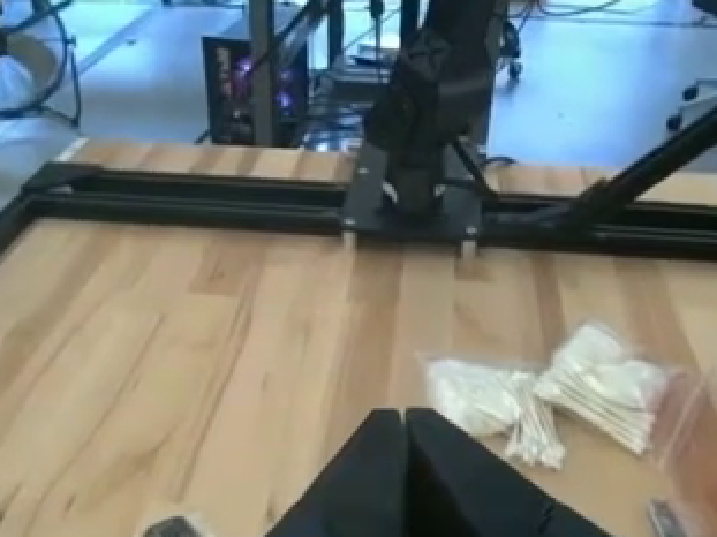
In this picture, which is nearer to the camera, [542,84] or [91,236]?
[91,236]

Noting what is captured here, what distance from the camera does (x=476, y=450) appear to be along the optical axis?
0.089 meters

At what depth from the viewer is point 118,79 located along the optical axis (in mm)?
3477

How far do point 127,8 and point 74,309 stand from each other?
4286 millimetres

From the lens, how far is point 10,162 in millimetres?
2862

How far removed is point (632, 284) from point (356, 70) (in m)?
2.514

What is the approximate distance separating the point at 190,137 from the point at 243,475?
262.7 cm

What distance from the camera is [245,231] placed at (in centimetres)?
70.2

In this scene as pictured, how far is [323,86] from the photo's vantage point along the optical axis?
288.3 centimetres

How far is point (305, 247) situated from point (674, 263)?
1.072ft

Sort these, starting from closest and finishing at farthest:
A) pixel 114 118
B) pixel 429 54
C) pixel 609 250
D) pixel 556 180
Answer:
pixel 429 54 → pixel 609 250 → pixel 556 180 → pixel 114 118

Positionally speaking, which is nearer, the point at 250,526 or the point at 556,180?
the point at 250,526

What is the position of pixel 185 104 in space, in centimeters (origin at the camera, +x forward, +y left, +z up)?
(322.2, 74.3, 69.8)

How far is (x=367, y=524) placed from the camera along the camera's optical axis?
68mm

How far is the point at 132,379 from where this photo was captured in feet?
1.713

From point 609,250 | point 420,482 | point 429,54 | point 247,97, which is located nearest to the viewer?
point 420,482

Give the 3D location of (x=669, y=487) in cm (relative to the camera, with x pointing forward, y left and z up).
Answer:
(44.4, -18.7, -13.2)

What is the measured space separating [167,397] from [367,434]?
43.8 centimetres

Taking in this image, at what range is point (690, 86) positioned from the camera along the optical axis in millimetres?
3377

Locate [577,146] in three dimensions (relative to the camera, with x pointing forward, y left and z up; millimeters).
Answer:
(2814, -810, 451)

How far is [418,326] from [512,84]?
301.5 centimetres

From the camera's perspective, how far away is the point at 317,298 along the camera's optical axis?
0.610 m

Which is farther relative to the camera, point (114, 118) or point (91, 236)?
point (114, 118)
